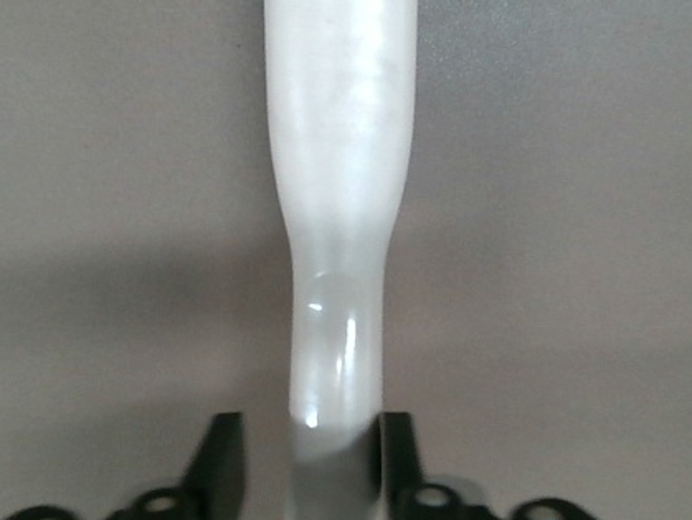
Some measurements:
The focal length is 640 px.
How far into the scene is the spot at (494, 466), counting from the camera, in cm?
22.7
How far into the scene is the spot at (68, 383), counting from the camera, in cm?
22.3
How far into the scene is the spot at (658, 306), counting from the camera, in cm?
21.4
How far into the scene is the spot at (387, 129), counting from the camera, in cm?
16.1
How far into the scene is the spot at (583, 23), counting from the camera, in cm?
19.5
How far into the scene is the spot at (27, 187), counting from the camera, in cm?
20.9
